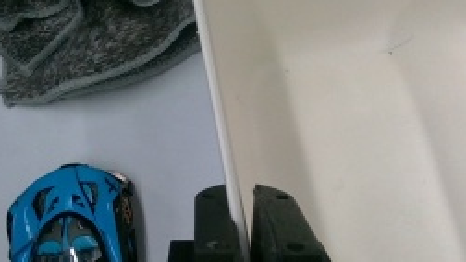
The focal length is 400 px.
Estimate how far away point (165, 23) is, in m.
0.244
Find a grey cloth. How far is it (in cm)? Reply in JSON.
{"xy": [87, 26], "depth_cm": 23.6}
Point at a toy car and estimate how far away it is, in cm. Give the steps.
Pixel: (73, 237)
Endpoints: (11, 259), (135, 252)
Size in pixels = √((135 - 11)² + (259 - 252)²) = 124 px
Actual size ≈ 6.7 cm
Distance from the camera = focal length × actual size / size in pixels = 400 × 6.7 / 124 = 21.6 cm
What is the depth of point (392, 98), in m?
0.238
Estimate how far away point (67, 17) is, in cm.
24.7
